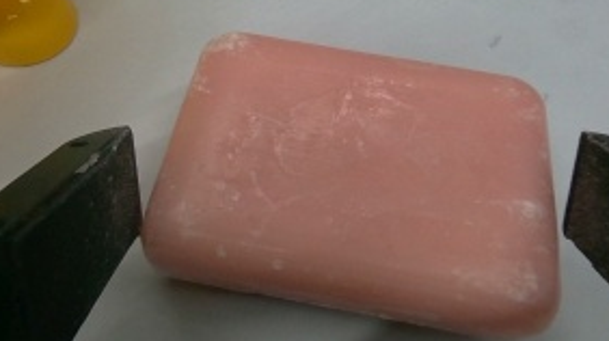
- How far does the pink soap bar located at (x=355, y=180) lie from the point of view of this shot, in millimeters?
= 87
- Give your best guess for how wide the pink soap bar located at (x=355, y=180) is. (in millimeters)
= 70
